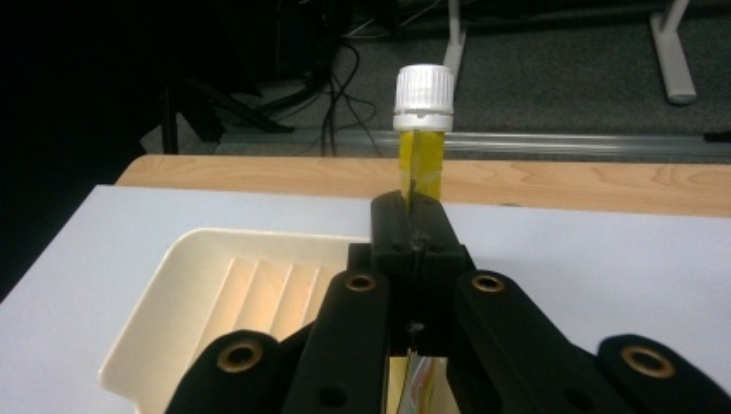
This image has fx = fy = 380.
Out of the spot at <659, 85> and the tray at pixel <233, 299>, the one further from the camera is the spot at <659, 85>.
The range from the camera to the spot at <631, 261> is twelve inches.
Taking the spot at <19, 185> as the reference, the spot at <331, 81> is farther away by thirty-one inches.
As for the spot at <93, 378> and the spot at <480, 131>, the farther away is the spot at <480, 131>.
